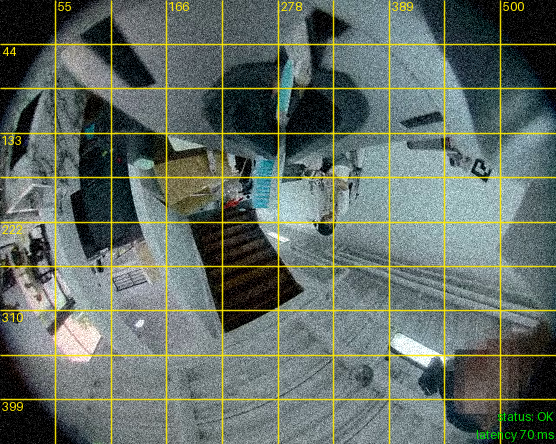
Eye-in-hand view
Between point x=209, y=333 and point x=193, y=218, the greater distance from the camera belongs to point x=193, y=218.
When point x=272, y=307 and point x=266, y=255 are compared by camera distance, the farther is point x=266, y=255.
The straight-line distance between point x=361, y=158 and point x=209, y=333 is 8.8 feet.
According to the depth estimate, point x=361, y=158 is 4.1 feet from the camera.
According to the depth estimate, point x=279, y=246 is 12.6 feet from the camera.
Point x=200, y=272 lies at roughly 7.2 feet from the camera.
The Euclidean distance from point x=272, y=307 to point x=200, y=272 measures 4.9 feet.
